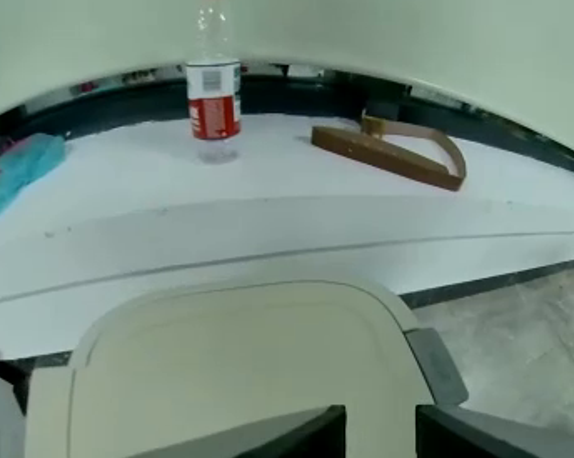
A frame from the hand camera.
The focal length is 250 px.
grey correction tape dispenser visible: 0.
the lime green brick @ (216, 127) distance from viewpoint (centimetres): Not in view.
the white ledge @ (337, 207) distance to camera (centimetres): 32.7
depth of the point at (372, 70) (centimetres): 38.9
